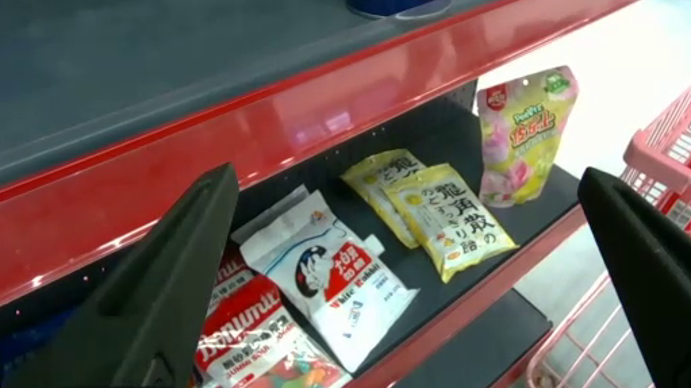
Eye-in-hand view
distance from camera to pixel (84,75)?
Options: 65 mm | 226 mm | 121 mm
226 mm

Tell me the distance from the viewpoint to pixel (135,46).
Options: 246 mm | 527 mm | 1129 mm
246 mm

what is distance of pixel (641,20) to the camera
Options: 2469 mm | 1657 mm | 5485 mm | 3680 mm
2469 mm

Nearer to camera: pixel (141,149), or pixel (613,377)?
Options: pixel (613,377) | pixel (141,149)
pixel (141,149)

Where along the depth axis is pixel (76,149), counting from the camera?
Options: 177 mm | 252 mm
177 mm

